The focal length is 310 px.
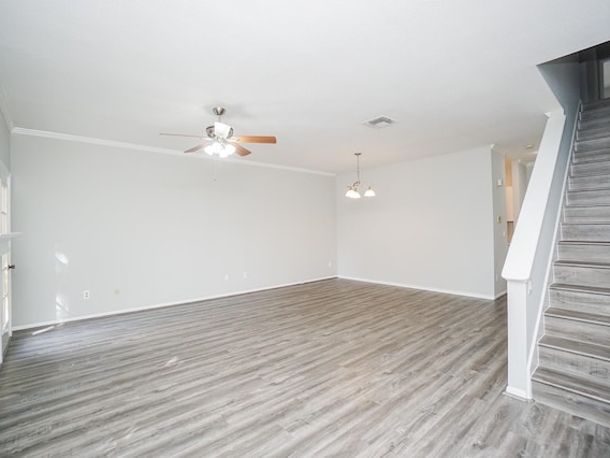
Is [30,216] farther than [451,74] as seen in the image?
Yes

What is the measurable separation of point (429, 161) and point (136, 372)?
6.12 m

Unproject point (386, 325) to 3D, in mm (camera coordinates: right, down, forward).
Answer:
(1136, 1346, 4406)

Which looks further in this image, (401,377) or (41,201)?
(41,201)

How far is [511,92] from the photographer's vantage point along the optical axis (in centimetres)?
345

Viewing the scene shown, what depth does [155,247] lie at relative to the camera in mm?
5523

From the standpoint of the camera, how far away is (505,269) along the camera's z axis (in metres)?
2.65

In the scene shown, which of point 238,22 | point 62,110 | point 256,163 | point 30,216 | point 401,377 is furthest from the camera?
point 256,163

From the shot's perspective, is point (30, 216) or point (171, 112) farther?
point (30, 216)

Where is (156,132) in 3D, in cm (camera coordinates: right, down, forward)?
(-218, -141, 461)

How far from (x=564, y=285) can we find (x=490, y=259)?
9.30 ft

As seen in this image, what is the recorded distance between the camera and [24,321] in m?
4.46

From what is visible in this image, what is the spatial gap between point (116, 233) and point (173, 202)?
41.6 inches

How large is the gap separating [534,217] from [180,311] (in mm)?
5072

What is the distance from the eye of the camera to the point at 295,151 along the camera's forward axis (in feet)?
19.1

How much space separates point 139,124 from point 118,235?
6.52ft

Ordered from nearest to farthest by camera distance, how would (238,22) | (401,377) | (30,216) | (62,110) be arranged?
(238,22)
(401,377)
(62,110)
(30,216)

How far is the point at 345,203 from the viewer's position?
8.26 metres

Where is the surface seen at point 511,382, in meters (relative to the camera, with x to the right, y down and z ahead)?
(1.71, 1.27, 2.61)

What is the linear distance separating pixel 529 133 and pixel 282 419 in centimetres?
541

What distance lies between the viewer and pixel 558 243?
11.0 feet

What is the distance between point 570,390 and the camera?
2405 mm

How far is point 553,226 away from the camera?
10.9ft
